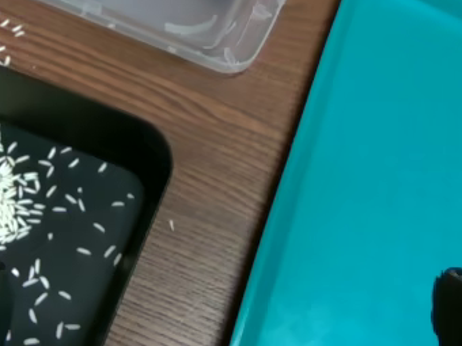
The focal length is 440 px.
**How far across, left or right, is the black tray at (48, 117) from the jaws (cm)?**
9.1 centimetres to the left.

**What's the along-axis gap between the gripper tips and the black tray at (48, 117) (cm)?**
13.5 centimetres.

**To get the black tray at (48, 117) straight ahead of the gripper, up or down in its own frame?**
Down.

